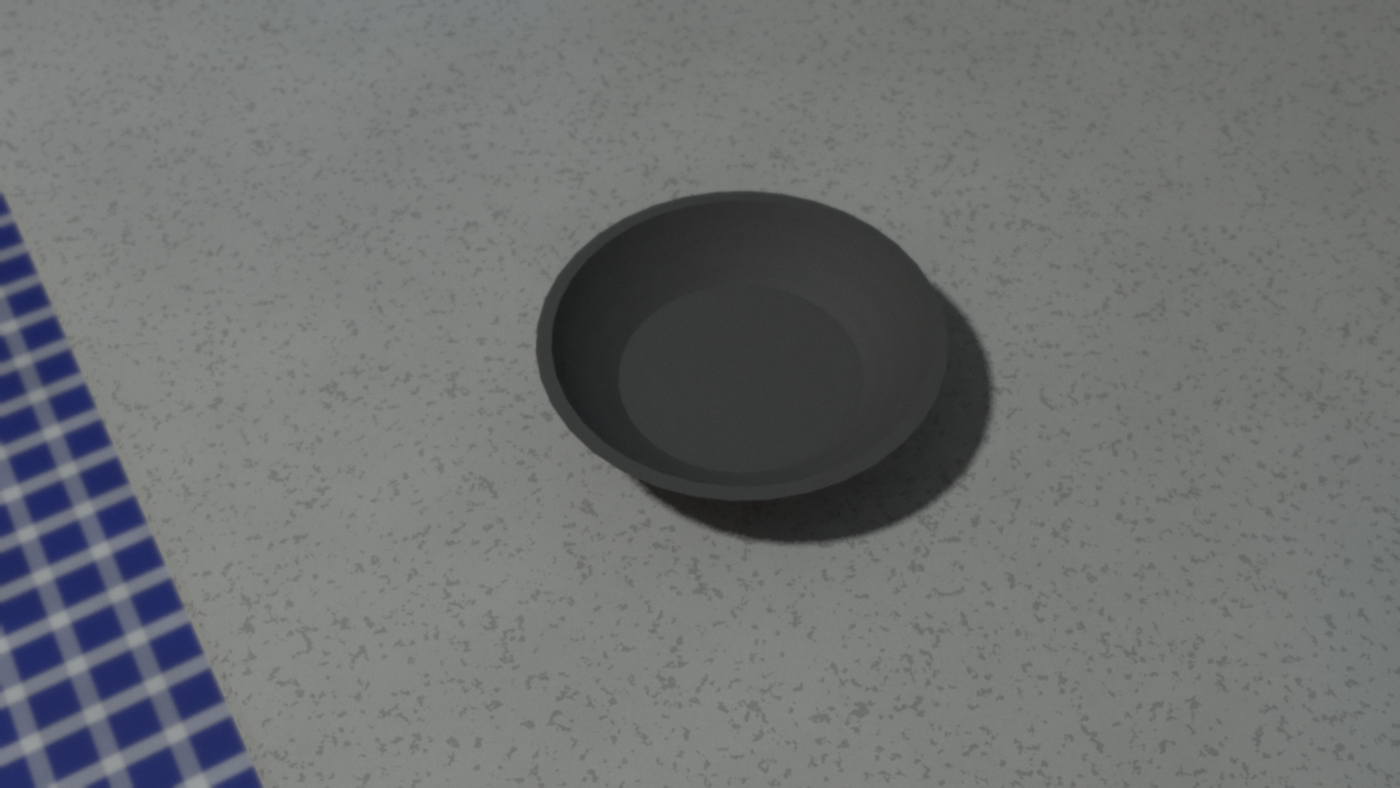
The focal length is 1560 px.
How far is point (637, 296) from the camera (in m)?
0.319
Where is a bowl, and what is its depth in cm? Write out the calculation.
Pixel: (741, 345)
Edge pixels: (536, 346), (947, 346)
Size in the image = 947 − 536 = 411 px
Real size ≈ 7.8 cm
Depth = focal length × real size ÷ size in the image = 1560 × 7.8 ÷ 411 = 29.6 cm
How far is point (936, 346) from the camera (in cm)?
29.6
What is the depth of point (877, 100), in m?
0.367
